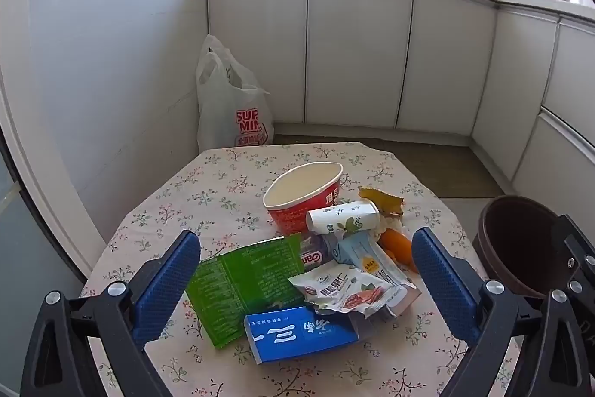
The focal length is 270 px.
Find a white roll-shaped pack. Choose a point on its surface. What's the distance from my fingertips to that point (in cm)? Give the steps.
Where the fingertips would meet: pixel (305, 228), depth ≈ 13.1 cm
White roll-shaped pack: pixel (343, 221), depth ≈ 31.5 cm
Forward = object depth − fingertip depth = 31.5 − 13.1 = 18.4 cm
Right of the fingertips ≈ 4.6 cm
Down from the fingertips ≈ 4.1 cm
Total distance = √(forward² + right² + down²) = √(18.4² + 4.6² + 4.1²) = 19.4 cm
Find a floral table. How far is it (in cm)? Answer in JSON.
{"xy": [208, 202], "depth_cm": 46.1}
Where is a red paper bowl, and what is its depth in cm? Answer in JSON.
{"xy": [305, 200], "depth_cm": 34.9}
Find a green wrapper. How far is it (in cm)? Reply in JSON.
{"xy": [242, 284], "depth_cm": 26.6}
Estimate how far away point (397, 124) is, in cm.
113.9
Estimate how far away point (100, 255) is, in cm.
33.4
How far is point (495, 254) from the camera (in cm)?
31.2
